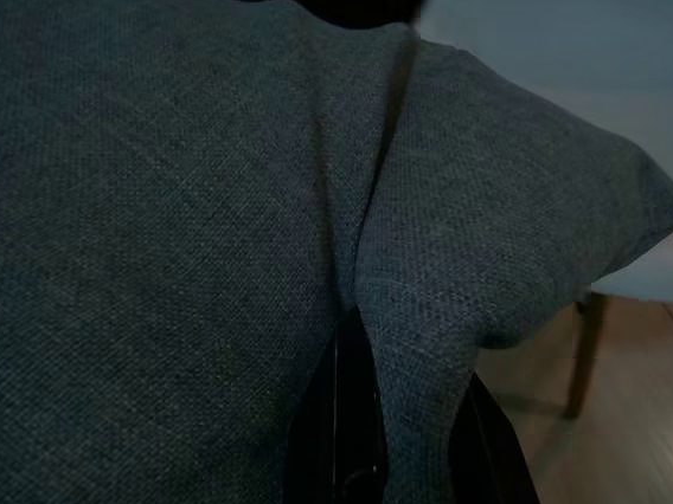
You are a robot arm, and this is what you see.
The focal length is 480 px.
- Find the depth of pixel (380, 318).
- Its depth is about 7.8cm.
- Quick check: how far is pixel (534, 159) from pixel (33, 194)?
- That's roughly 10.2cm.
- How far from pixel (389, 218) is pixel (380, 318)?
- I'd say 2.4cm.
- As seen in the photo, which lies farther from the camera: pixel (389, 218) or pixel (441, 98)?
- Pixel (441, 98) is further away.
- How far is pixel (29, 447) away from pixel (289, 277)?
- Around 5.0cm.
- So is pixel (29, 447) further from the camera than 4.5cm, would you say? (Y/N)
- Y
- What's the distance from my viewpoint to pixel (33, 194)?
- It's 8.8cm away.
